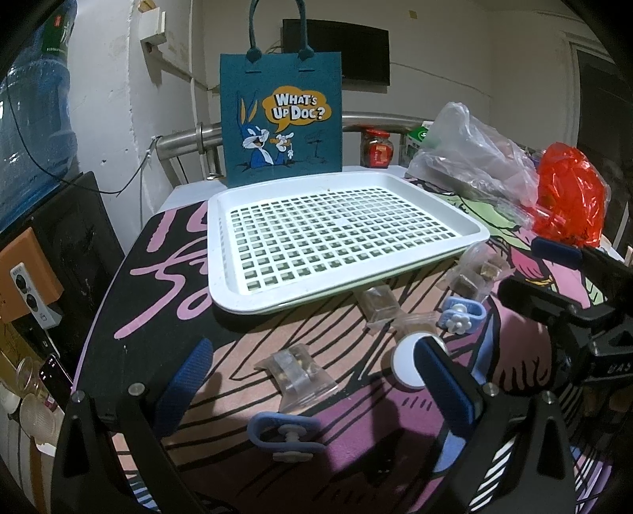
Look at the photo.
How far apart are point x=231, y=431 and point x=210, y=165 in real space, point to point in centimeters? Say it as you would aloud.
Fifty-eight centimetres

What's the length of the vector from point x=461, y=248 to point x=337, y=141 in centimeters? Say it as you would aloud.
Thirty-eight centimetres

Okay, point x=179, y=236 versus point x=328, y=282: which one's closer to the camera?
Point x=328, y=282

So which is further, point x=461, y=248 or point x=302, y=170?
Point x=302, y=170

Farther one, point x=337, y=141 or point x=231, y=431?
Point x=337, y=141

